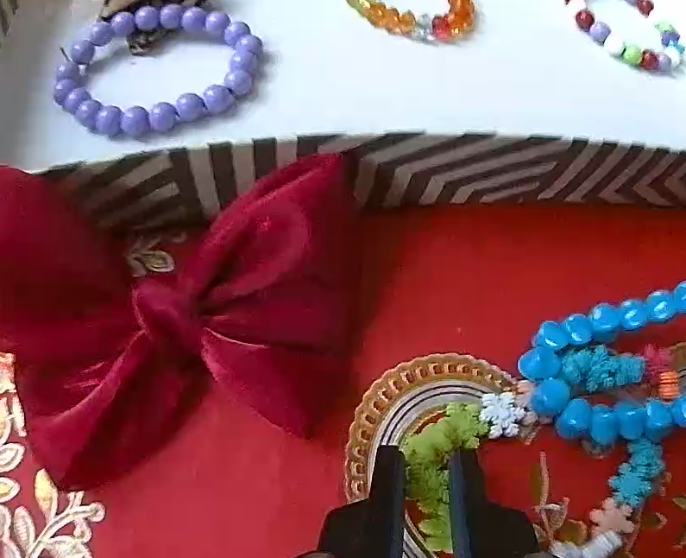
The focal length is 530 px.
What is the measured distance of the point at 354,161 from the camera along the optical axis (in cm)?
12.9

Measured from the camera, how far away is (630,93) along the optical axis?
195mm

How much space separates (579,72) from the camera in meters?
0.195

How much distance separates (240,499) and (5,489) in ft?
0.229

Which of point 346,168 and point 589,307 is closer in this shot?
point 346,168

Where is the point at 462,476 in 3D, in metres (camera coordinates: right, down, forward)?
(0.025, 0.042, 0.106)

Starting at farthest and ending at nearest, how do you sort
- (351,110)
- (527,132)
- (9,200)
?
(351,110) > (527,132) > (9,200)

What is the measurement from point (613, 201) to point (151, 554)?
0.584ft

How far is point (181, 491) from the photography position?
0.124 m

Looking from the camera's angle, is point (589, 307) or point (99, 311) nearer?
point (99, 311)

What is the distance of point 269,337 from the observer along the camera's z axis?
12.3 cm

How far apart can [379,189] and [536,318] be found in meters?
0.059

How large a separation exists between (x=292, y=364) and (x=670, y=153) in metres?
0.124

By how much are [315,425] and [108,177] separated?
81 mm

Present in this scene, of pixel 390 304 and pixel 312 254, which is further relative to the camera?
pixel 390 304

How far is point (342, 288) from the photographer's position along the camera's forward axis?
132 mm

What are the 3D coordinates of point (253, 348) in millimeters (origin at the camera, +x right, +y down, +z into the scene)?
(-21, 16, 121)

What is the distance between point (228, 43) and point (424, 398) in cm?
14.0

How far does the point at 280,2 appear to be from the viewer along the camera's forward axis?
7.67 inches

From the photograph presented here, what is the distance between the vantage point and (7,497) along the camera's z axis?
0.387 ft

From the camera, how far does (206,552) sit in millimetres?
118

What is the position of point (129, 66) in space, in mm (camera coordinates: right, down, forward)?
(-80, -79, 175)

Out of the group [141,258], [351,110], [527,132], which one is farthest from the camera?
[351,110]
